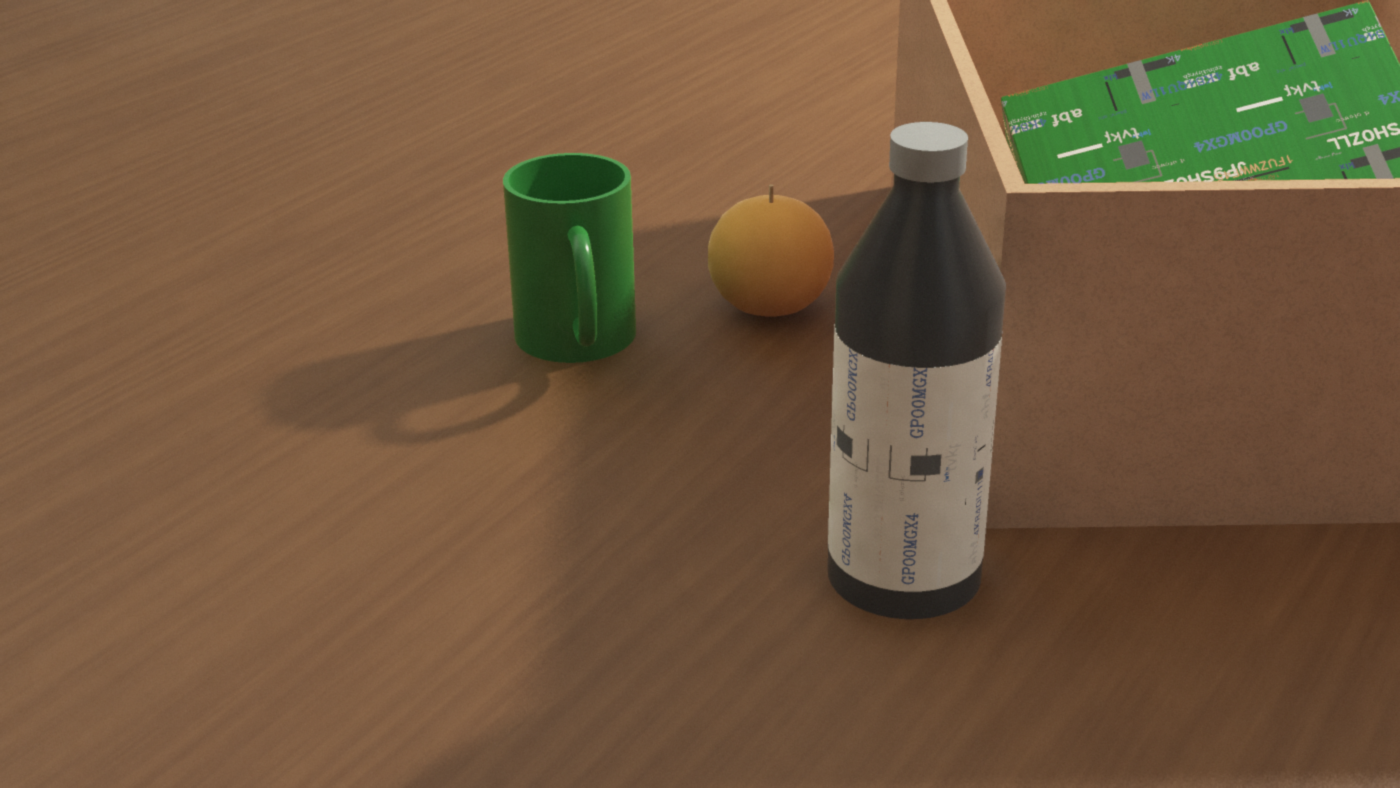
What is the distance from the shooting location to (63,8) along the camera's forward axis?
1.515 meters

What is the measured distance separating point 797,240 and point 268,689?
15.49 inches

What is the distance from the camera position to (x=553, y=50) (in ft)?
4.602

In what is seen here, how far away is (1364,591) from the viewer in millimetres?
765

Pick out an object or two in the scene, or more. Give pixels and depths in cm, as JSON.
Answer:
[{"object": "mug", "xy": [571, 256], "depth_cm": 92.1}]

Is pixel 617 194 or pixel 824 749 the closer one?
pixel 824 749

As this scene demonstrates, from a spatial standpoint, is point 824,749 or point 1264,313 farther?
point 1264,313

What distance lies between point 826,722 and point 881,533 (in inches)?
3.39

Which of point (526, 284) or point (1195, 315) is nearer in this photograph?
point (1195, 315)

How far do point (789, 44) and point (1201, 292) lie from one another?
2.347 ft

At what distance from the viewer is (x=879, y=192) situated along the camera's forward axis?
3.769 ft

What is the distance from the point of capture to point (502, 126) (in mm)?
1260

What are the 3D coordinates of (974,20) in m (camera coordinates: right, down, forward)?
(0.172, -0.235, 1.091)

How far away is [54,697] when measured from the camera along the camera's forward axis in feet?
2.343

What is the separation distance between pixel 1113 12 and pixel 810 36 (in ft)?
1.246

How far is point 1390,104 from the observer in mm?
893

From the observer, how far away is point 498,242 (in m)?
1.089

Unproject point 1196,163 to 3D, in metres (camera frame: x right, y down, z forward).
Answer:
(0.258, -0.120, 0.903)
